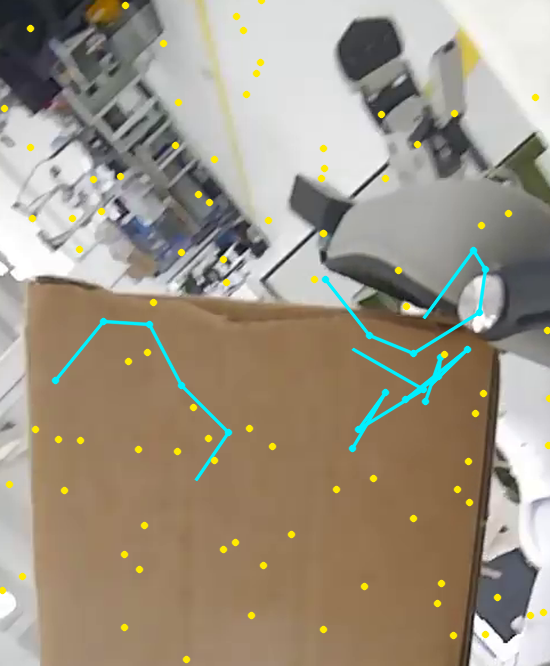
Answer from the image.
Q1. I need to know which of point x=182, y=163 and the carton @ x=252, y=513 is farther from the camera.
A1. Farther: point x=182, y=163

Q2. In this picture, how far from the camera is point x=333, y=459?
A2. About 0.091 m.

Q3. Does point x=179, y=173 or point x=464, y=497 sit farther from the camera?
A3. Point x=179, y=173 lies farther out.

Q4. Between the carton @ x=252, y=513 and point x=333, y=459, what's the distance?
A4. Just about 0.017 m.

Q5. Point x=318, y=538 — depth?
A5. Maybe 0.088 m.

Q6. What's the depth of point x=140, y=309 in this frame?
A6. It's about 0.097 m away.

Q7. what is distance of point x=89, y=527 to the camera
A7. Roughly 0.092 m from the viewpoint.

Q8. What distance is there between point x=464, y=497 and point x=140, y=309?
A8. It's about 0.063 m.

